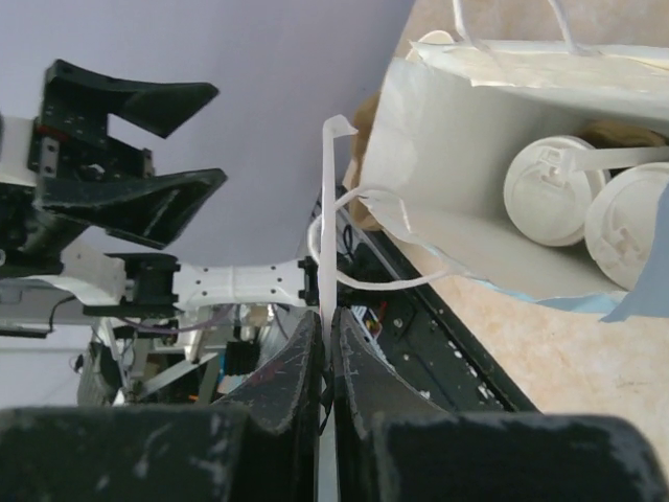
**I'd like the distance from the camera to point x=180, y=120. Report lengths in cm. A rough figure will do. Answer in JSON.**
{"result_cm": 40}

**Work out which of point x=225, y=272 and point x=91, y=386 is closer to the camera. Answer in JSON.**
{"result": "point x=225, y=272"}

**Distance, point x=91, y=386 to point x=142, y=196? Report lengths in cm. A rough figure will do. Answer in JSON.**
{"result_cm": 67}

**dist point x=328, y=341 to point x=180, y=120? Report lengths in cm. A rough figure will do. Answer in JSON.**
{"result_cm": 34}

